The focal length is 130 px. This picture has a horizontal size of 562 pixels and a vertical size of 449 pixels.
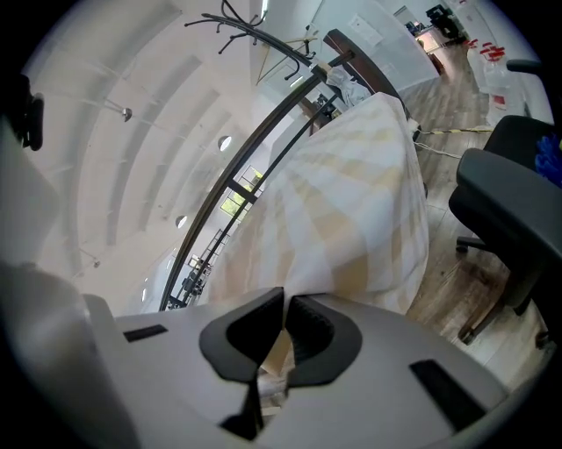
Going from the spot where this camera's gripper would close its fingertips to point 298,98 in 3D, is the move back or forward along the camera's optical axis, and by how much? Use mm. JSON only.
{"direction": "forward", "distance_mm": 596}

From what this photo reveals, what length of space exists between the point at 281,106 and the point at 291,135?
1547 millimetres

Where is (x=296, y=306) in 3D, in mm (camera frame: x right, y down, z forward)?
(9, 60, 85)

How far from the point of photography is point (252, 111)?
3.07 metres

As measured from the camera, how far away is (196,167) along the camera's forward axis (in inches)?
154.33

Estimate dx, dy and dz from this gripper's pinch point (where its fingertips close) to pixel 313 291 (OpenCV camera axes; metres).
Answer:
(0.030, 0.001, -0.012)

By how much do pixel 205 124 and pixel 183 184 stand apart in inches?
82.84

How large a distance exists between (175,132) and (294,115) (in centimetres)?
309.3

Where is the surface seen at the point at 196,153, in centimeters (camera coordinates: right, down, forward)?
(-282.1, -223.5, 354.3)

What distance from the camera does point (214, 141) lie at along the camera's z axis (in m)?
3.86

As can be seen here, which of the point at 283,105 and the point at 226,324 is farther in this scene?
the point at 283,105

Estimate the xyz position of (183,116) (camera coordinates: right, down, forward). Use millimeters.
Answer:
(-2567, -2733, 2378)

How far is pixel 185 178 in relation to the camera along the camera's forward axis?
380.9cm

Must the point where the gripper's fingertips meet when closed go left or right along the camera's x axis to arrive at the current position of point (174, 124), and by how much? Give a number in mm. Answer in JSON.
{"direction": "left", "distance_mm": 2759}

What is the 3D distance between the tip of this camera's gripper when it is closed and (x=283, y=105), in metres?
1.00

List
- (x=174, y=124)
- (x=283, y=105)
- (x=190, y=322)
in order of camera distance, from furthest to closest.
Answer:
(x=174, y=124) → (x=283, y=105) → (x=190, y=322)

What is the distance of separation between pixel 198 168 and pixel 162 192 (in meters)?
1.47

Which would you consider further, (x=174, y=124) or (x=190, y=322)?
(x=174, y=124)

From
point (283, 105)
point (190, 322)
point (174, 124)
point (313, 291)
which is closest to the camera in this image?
point (190, 322)

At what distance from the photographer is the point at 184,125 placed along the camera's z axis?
259.9 centimetres

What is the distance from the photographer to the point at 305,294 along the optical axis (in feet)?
0.31

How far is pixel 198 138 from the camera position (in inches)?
127.99

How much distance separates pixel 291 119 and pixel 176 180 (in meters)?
3.91

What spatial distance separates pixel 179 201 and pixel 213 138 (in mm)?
2528

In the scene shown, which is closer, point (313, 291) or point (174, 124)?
point (313, 291)

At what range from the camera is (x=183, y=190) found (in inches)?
159.54

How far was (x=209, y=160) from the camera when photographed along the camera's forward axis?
4212 mm
